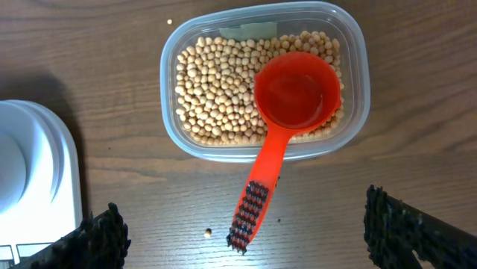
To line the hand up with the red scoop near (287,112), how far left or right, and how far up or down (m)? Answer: right 0.040 and up 0.007
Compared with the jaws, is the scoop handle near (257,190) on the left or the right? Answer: right
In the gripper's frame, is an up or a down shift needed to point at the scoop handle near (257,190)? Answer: down
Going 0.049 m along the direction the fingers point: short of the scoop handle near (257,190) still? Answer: Yep.
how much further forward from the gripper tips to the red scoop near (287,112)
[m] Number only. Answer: 0.110
